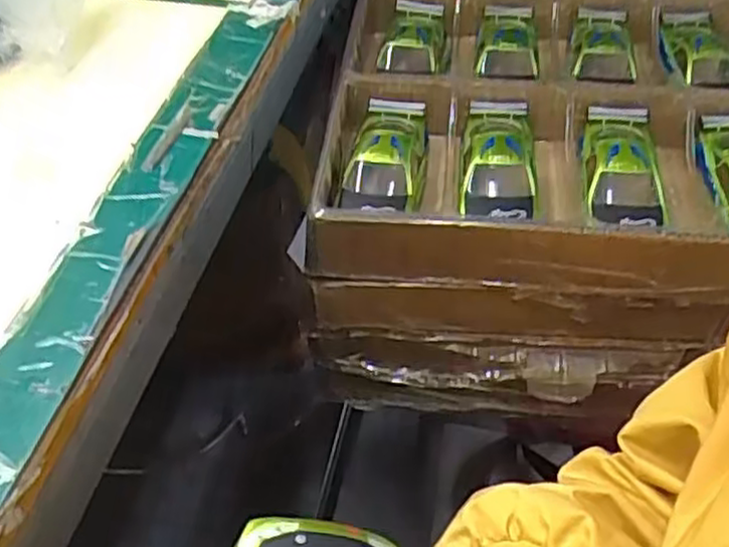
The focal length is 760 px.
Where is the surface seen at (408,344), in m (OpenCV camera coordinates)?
(0.030, 0.048, 0.512)

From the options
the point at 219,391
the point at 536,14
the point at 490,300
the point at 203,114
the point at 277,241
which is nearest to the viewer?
the point at 203,114

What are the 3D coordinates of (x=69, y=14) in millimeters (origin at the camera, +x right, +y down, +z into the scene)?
(-169, -149, 441)

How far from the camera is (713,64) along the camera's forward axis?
0.58m

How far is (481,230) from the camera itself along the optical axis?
43.6cm

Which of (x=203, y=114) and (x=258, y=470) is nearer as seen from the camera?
(x=203, y=114)

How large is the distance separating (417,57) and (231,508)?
77.8 cm

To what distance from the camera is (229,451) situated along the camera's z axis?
119.6cm

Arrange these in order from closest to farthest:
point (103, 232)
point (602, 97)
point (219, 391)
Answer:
point (103, 232)
point (602, 97)
point (219, 391)

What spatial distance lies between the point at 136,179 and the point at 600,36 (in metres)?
0.40

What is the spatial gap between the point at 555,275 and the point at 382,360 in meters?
0.14

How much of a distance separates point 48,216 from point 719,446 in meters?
0.29

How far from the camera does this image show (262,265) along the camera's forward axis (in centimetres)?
116.2

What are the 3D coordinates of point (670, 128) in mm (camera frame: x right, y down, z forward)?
(211, -101, 519)

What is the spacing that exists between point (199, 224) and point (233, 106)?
0.234 feet

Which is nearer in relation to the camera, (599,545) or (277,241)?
(599,545)

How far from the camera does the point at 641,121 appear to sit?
0.52 m

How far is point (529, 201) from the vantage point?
18.71 inches

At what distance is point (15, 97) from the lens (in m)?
0.40

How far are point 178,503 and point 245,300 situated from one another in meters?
0.32

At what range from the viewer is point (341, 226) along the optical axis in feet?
1.46

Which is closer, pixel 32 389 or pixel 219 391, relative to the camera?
pixel 32 389

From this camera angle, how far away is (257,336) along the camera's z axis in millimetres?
1244
